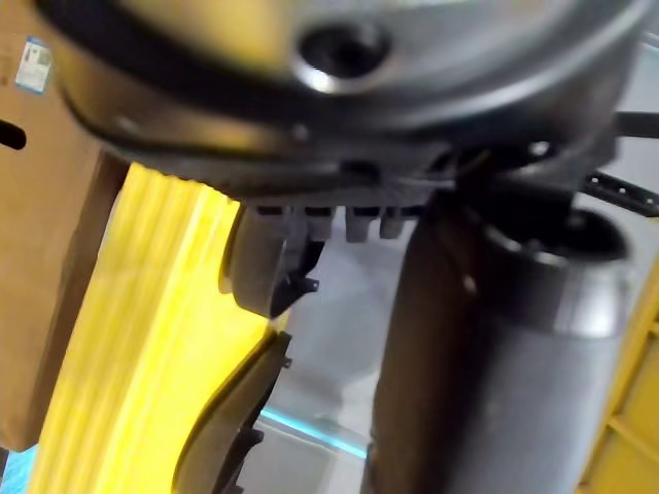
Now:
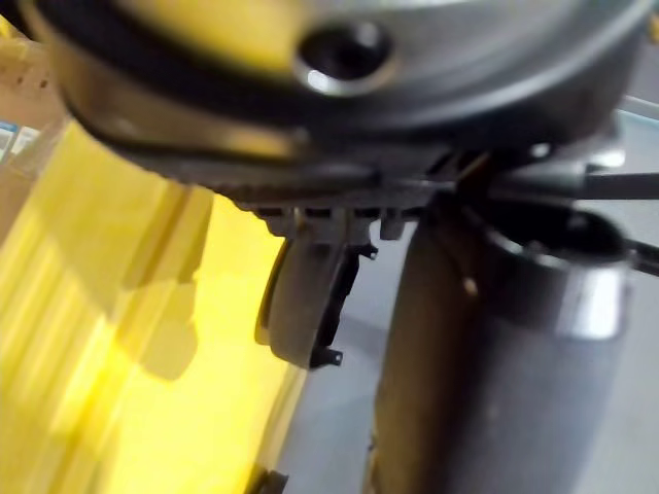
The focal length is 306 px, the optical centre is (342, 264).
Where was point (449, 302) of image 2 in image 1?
on the gripper
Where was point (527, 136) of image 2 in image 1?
on the gripper
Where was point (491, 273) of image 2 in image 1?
on the gripper
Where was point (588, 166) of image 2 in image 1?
on the gripper
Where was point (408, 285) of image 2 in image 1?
on the gripper
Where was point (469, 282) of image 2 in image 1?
on the gripper
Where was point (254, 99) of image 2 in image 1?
on the gripper
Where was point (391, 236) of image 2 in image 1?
on the gripper
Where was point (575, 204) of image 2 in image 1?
on the gripper
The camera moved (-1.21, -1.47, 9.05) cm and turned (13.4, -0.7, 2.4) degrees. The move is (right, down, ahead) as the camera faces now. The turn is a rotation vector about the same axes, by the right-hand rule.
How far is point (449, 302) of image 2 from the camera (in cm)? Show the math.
Same point in image 1: it moves with the camera, so can't triangulate
Estimated depth ~ 5.0 cm
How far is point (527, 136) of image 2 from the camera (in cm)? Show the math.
Same point in image 1: it moves with the camera, so can't triangulate
Estimated depth ~ 4.8 cm
